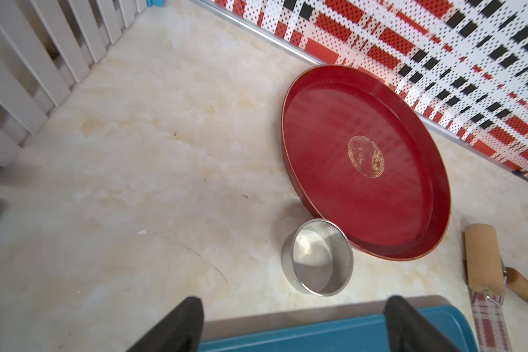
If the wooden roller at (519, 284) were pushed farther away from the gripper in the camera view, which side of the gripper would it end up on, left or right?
right

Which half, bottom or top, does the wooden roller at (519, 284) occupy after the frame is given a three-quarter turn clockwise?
top

